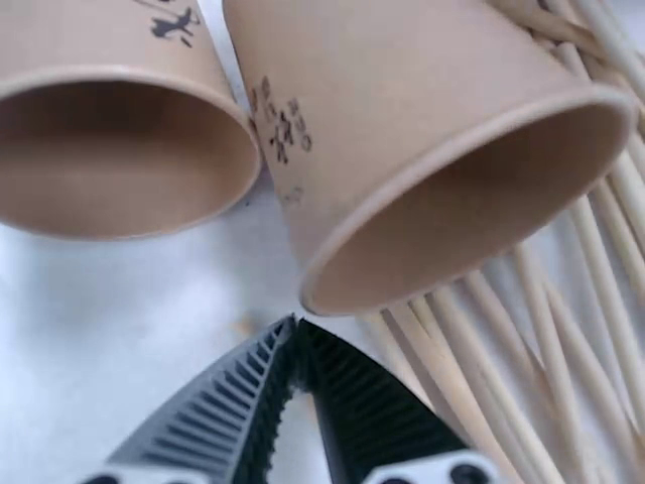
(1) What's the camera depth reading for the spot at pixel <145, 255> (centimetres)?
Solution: Maybe 15.1 cm.
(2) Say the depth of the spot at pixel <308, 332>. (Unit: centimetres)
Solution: 12.0 cm or so.
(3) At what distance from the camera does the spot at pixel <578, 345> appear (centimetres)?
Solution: Looks like 12.6 cm.
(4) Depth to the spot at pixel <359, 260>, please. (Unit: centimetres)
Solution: Its depth is about 12.9 cm.
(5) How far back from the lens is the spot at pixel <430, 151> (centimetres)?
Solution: I'd say 6.6 cm.
